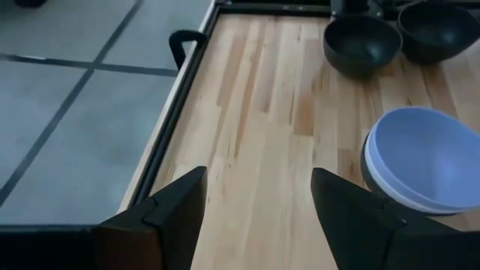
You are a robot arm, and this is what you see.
the blue bowl at (424, 146) distance (gripper tips): 15.2 inches
